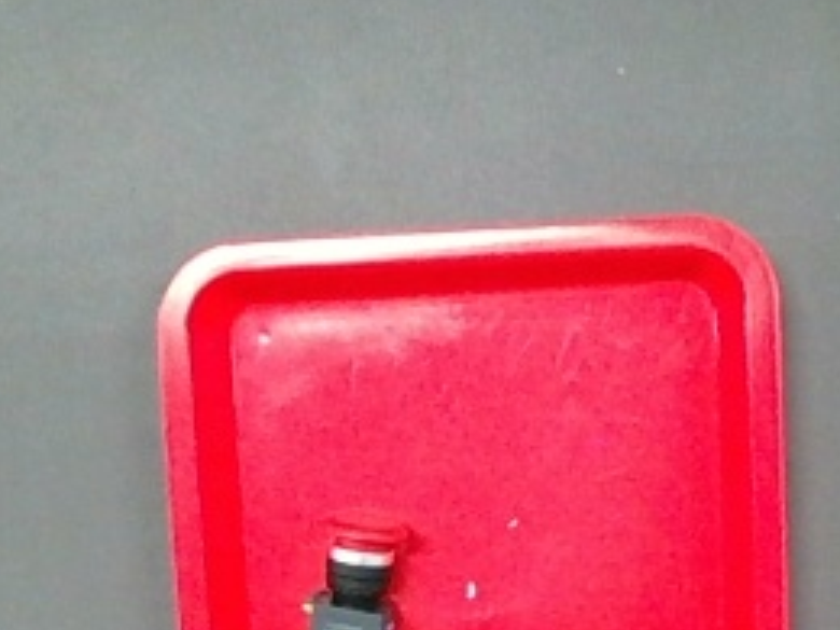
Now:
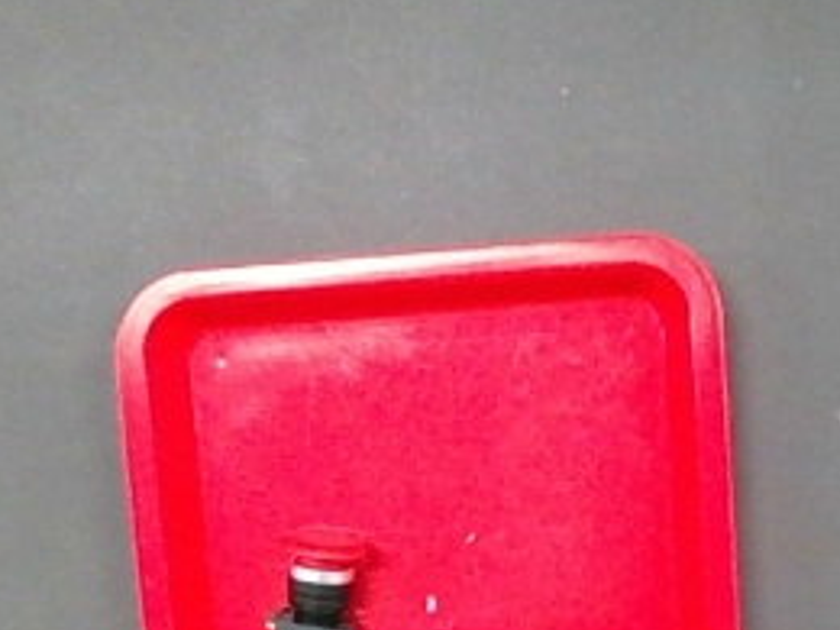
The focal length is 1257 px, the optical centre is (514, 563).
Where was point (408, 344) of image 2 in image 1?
[455, 324]
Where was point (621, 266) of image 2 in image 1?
[676, 250]
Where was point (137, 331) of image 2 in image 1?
[180, 304]
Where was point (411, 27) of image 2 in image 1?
[467, 2]
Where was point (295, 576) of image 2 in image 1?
[334, 558]
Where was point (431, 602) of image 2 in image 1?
[471, 588]
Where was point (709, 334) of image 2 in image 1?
[764, 321]
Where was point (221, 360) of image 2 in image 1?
[263, 336]
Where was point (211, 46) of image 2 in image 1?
[262, 17]
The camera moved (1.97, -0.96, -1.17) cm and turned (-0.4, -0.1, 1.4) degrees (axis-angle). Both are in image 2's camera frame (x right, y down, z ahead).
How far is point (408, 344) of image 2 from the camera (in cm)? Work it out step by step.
In image 1: (455, 324)
Lens distortion: small
With the camera's turn undone = (455, 324) rotated by (0.4, 0.1, -1.4) degrees = (451, 316)
Parallax in x = 451 - 408 = 43 px
Pixels from centre = 451 - 514 = -63 px
Depth = (focal length * move right - pixels from centre * move ahead) / parallax = (1257 * 1.97 - (-63) * (-1.17)) / 43 = (2476.29 - 73.71) / 43 = 2402.58 / 43 = 55.9 cm
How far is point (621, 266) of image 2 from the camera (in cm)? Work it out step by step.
In image 1: (676, 250)
Lens distortion: small
With the camera's turn undone = (676, 250) rotated by (0.4, 0.1, -1.4) degrees = (671, 237)
Parallax in x = 671 - 621 = 50 px
Pixels from centre = 671 - 514 = 157 px
Depth = (focal length * move right - pixels from centre * move ahead) / parallax = (1257 * 1.97 - 157 * (-1.17)) / 50 = (2476.29 - (-183.69)) / 50 = 2659.98 / 50 = 53.2 cm
